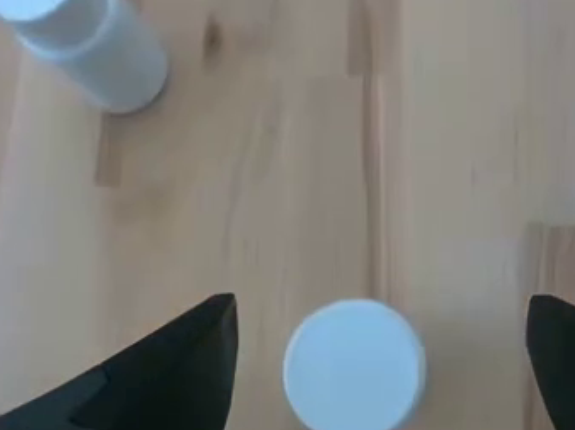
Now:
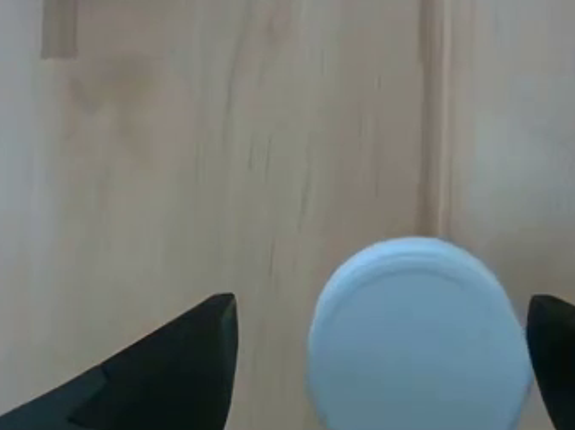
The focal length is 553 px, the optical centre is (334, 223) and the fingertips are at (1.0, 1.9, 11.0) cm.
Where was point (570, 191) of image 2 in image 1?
[473, 269]
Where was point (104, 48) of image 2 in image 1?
[140, 177]
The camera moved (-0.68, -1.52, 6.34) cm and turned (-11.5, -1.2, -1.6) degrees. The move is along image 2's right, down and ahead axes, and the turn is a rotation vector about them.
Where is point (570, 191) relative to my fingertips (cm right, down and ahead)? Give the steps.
Match in image 1: (473, 269)
Lens distortion: small
With the camera's turn undone = (473, 269) rotated by (11.5, 1.2, 1.6) degrees = (486, 162)
Disparity in x = 486 - 570 = -84 px
Pixels from centre = 486 - 334 = 152 px
Depth = (focal length × move right - pixels from centre × move ahead) / disparity = (553 × (-0.68) - 152 × 6.34) / (-84) = (-376.04 - 963.68) / (-84) = -1339.72 / (-84) = 15.9 cm
Right of the camera = (x - centre x) × depth / focal length = (570 - 334) × 15.9 / 553 = 6.8 cm
Down from the camera = (y - centre y) × depth / focal length = (191 - 223) × 15.9 / 553 = -0.9 cm
Offset = (right, down, depth) - fingertips = (6.8, -0.9, 15.9) - (1.0, 1.9, 11.0) = (5.8, -2.8, 4.9) cm
Between the fingers? no
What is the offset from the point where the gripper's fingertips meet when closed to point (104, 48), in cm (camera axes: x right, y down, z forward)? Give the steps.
Match in image 1: (140, 177)
Lens distortion: small
With the camera's turn undone = (140, 177) rotated by (11.5, 1.2, 1.6) degrees = (149, 57)
Disparity in x = 149 - 104 = 45 px
Pixels from centre = 149 - 334 = -185 px
Depth = (focal length × move right - pixels from centre × move ahead) / disparity = (553 × (-0.68) - (-185) × 6.34) / 45 = (-376.04 - (-1172.9)) / 45 = 796.86 / 45 = 17.7 cm
Right of the camera = (x - centre x) × depth / focal length = (104 - 334) × 17.7 / 553 = -7.4 cm
Down from the camera = (y - centre y) × depth / focal length = (48 - 223) × 17.7 / 553 = -5.6 cm
Offset = (right, down, depth) - fingertips = (-7.4, -5.6, 17.7) - (1.0, 1.9, 11.0) = (-8.4, -7.5, 6.7) cm
Between the fingers? no
